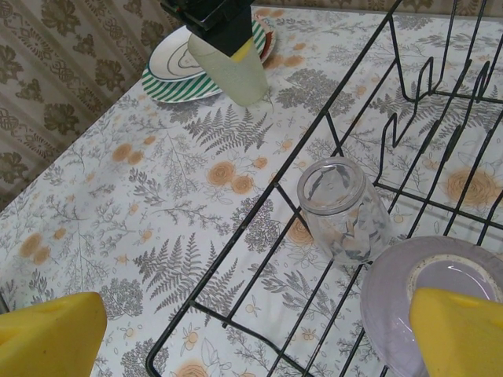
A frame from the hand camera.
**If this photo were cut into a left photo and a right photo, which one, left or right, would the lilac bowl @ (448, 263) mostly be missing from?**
left

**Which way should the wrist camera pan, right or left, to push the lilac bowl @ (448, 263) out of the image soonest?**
left

